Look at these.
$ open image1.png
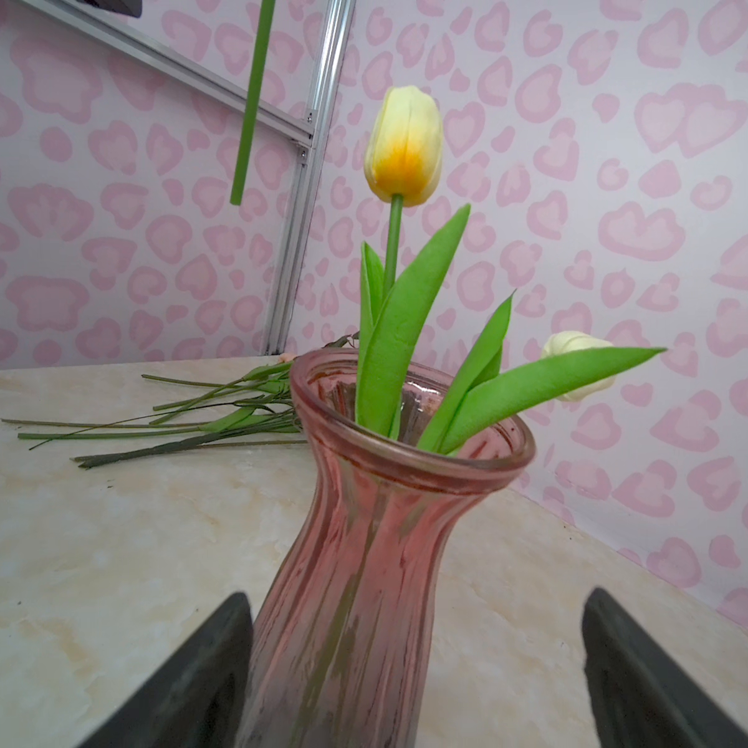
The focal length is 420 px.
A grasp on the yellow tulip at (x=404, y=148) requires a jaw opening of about 3.1 centimeters.
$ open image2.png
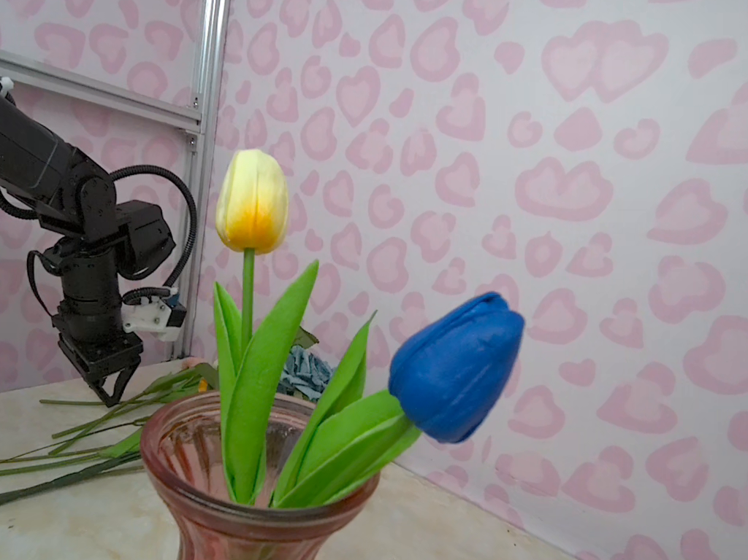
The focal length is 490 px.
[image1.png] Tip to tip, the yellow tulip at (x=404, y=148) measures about 4.5 centimeters.
